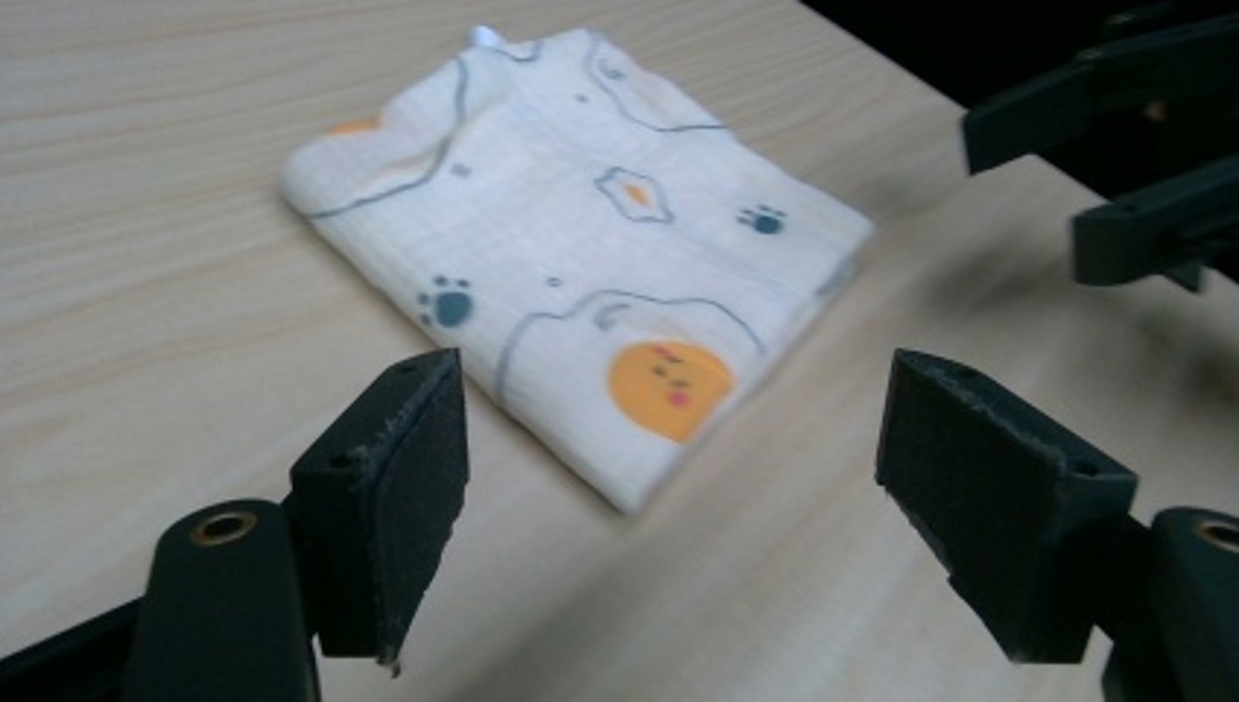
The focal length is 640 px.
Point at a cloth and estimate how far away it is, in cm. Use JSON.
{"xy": [594, 247], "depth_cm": 19.9}
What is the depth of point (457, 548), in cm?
14.4
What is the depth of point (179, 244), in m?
0.175
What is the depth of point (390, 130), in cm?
20.2
